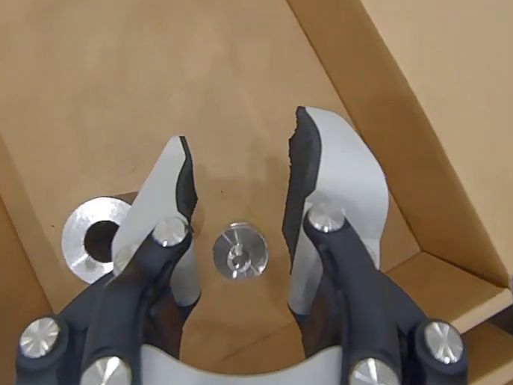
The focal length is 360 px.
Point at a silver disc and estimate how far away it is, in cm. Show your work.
Position in the image: (240, 251)
Opposite edges: (236, 222), (244, 278)
Span in the image = √((244 − 236)² + (278 − 222)²) = 57 px
Physical span ≈ 3.1 cm
Distance from the camera = focal length × physical span ÷ span in the image = 360 × 3.1 ÷ 57 = 19.6 cm
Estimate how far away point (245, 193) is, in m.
0.20
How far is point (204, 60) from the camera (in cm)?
21.1
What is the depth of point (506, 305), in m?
0.14
